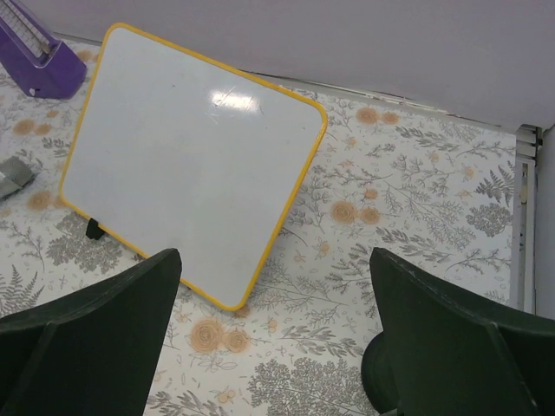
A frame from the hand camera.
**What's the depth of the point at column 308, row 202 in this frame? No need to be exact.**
It's about 54cm away.

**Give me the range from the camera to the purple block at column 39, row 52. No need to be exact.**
The camera is 60cm from the purple block at column 39, row 52.

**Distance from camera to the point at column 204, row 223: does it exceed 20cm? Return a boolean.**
true

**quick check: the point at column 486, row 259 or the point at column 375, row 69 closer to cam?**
Going with the point at column 486, row 259.

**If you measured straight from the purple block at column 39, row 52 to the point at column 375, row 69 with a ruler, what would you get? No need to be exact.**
That's roughly 61cm.

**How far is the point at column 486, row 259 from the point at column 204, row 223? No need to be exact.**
Just about 40cm.

